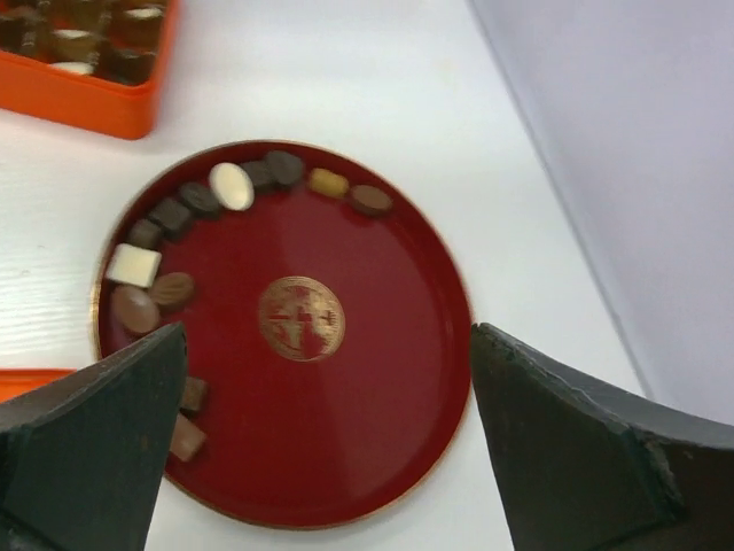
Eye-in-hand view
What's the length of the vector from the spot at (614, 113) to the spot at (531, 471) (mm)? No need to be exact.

Somewhere around 550 millimetres.

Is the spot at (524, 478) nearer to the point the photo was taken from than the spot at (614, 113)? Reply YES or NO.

YES

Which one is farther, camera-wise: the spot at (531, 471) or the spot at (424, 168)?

The spot at (424, 168) sits farther back.

